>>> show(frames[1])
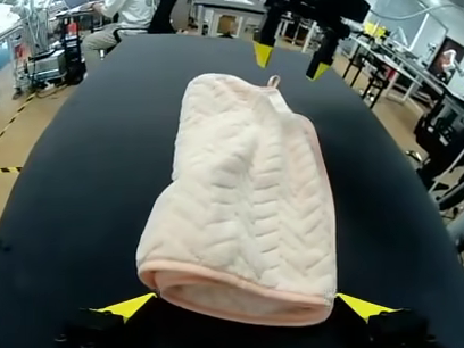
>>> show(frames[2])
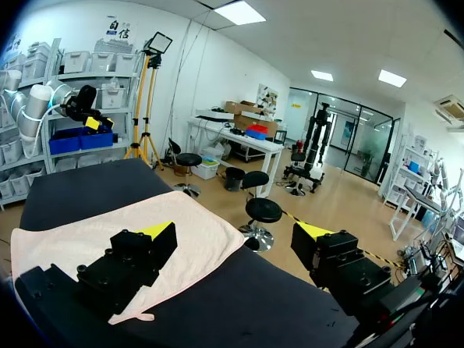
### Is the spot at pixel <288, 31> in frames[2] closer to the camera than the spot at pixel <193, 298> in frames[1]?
No.

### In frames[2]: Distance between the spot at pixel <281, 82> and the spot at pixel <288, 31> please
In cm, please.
279.9 centimetres.

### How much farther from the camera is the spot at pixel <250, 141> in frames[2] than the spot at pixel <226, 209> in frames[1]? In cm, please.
173.7 centimetres.

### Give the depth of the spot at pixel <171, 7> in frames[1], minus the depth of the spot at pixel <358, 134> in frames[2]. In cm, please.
-220.1 centimetres.

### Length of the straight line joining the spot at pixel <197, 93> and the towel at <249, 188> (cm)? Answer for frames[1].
20.4 centimetres.

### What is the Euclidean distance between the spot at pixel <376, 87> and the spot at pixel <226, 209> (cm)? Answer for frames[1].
260.6 centimetres.

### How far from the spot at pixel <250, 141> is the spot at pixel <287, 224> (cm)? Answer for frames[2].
106.9 centimetres.

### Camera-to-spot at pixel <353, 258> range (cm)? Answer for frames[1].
23.7 centimetres.

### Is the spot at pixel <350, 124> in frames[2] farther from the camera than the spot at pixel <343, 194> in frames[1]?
Yes.

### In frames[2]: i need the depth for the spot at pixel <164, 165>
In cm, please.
257.5 centimetres.

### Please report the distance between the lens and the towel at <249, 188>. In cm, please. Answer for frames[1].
20.7 centimetres.

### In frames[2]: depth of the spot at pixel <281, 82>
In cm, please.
444.1 centimetres.

